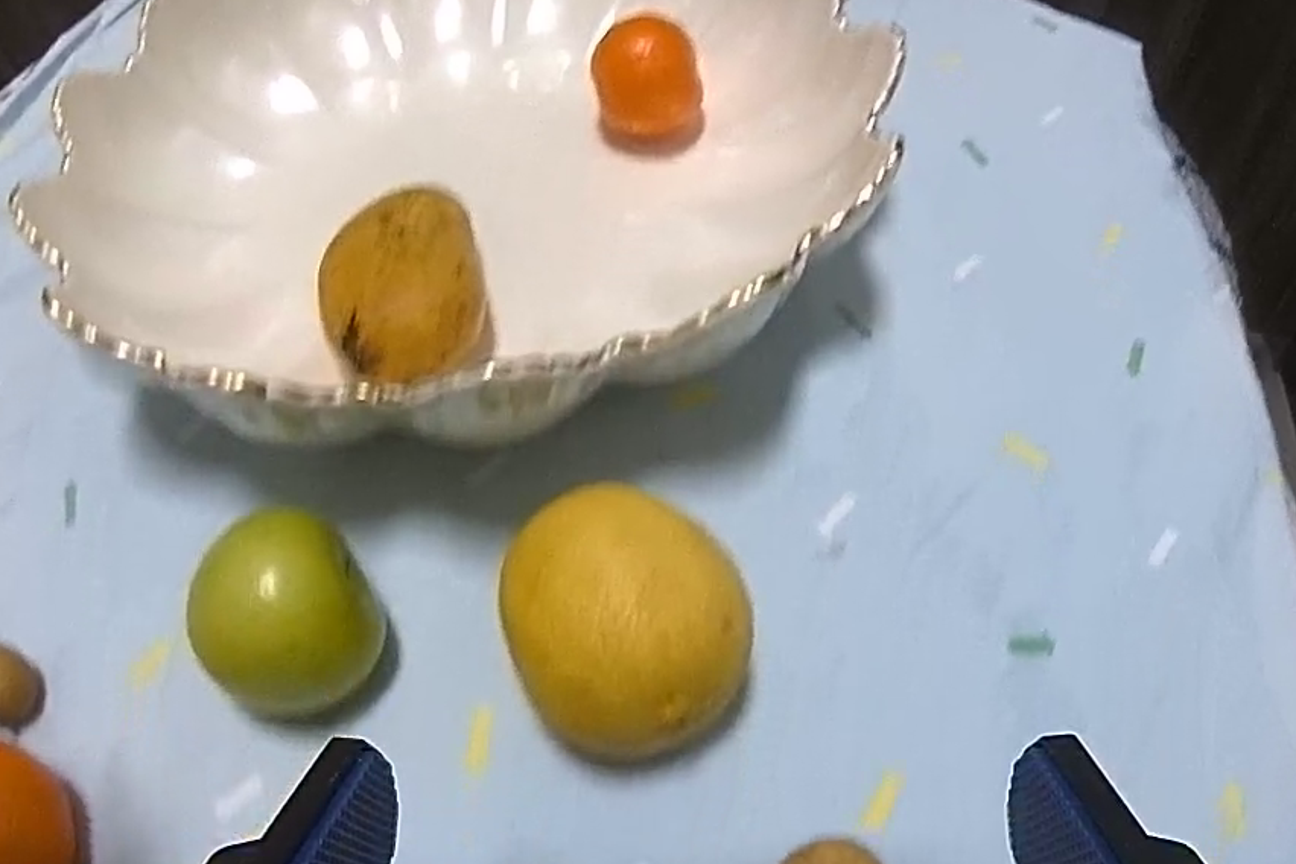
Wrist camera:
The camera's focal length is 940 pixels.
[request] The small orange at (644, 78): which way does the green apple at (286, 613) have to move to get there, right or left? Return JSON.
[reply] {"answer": "right"}
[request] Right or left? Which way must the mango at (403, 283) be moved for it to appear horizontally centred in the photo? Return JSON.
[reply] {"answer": "right"}
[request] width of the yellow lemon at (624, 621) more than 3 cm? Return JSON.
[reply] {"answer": true}
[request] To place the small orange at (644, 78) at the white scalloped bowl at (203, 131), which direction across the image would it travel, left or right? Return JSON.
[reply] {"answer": "left"}
